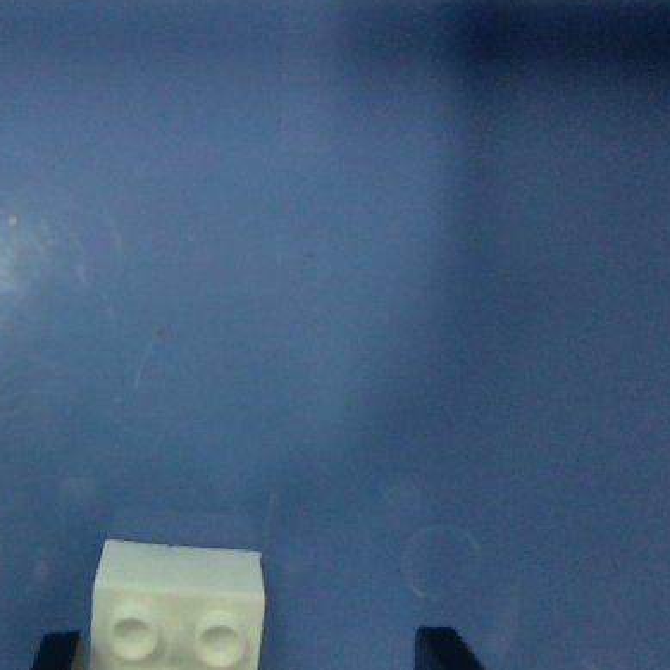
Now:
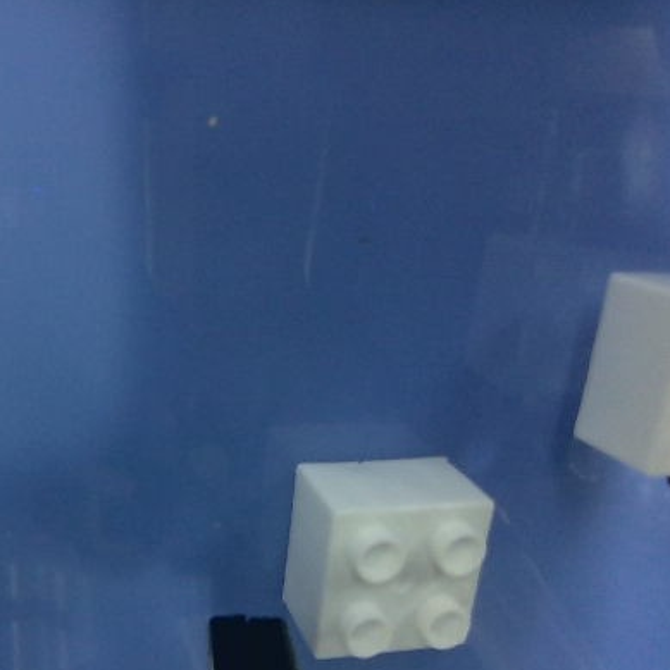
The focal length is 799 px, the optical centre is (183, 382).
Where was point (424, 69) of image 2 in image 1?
[212, 180]
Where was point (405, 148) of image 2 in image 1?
[199, 250]
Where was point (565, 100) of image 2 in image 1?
[362, 212]
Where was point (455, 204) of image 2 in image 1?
[254, 304]
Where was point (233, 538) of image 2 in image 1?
[49, 604]
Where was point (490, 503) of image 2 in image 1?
[261, 599]
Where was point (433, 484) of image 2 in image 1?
[219, 574]
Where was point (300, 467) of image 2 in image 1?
[107, 542]
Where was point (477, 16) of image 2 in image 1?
[262, 134]
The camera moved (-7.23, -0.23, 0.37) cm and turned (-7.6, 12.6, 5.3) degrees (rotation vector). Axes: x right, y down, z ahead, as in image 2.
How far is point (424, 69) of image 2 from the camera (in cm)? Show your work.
Match in image 1: (212, 180)
Lens distortion: small
Without the rotation = (212, 180) rotated by (7.6, -12.6, -5.3) degrees = (7, 64)
Parallax in x = 7 - 424 = -417 px
Pixels from centre = 7 - 183 = -176 px
Depth = (focal length * move right - pixels from centre * move ahead) / parallax = (799 * (-7.23) - (-176) * 0.37) / (-417) = (-5776.77 - (-65.12)) / (-417) = -5711.65 / (-417) = 13.7 cm
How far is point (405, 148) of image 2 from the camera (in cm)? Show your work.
Match in image 1: (199, 250)
Lens distortion: small
Without the rotation = (199, 250) rotated by (7.6, -12.6, -5.3) degrees = (1, 141)
Parallax in x = 1 - 405 = -404 px
Pixels from centre = 1 - 183 = -182 px
Depth = (focal length * move right - pixels from centre * move ahead) / parallax = (799 * (-7.23) - (-182) * 0.37) / (-404) = (-5776.77 - (-67.34)) / (-404) = -5709.43 / (-404) = 14.1 cm
